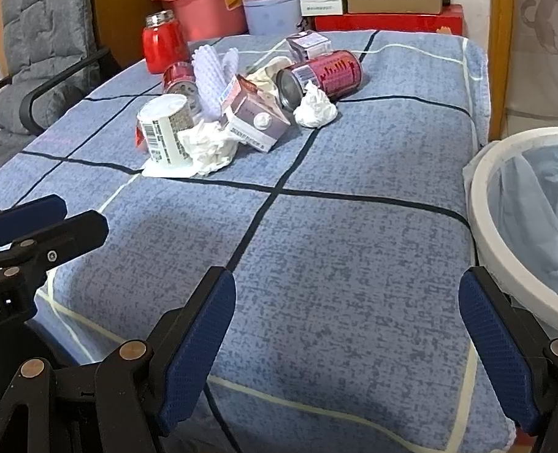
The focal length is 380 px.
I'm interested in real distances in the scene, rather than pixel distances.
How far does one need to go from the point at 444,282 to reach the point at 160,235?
0.203m

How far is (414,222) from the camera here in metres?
0.238

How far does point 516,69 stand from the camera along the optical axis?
110.4 centimetres

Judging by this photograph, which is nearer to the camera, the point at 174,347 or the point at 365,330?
the point at 174,347

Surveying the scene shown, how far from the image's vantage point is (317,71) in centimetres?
36.6

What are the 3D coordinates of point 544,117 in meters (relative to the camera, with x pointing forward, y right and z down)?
(1.161, 1.026, -0.407)

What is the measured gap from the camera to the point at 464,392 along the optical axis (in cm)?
17.0

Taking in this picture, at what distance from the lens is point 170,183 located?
335 millimetres

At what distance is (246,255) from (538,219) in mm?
296

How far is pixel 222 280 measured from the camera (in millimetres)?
113

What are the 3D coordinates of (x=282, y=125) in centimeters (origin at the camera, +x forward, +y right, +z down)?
(33.0, 0.2, -8.9)

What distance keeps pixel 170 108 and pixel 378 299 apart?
236 millimetres

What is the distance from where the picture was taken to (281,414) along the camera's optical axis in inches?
8.31

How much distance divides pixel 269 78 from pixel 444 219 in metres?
0.254

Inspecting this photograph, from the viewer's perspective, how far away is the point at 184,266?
0.254m

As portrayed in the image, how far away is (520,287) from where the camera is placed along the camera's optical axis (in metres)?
0.185

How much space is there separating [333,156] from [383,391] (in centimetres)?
20.7

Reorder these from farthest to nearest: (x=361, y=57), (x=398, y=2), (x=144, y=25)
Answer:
(x=144, y=25)
(x=398, y=2)
(x=361, y=57)

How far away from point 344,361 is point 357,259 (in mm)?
66

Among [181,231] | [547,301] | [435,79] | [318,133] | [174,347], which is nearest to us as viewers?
[174,347]

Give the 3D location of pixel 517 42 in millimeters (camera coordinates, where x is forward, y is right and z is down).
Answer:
(1029, 835, -646)

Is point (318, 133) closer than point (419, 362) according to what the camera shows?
No

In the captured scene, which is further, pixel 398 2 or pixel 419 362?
pixel 398 2
